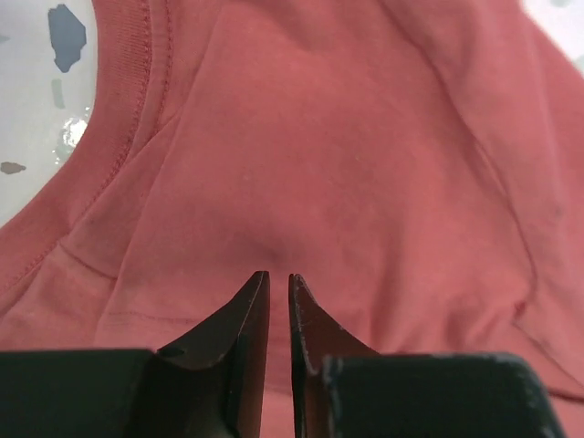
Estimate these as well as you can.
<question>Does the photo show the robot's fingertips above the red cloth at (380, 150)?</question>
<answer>no</answer>
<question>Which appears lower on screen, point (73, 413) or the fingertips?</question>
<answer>point (73, 413)</answer>
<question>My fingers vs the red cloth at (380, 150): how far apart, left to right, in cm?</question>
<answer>right: 4.5 cm</answer>
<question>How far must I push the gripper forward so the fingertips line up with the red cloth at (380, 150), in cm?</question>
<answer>around 5.0 cm</answer>
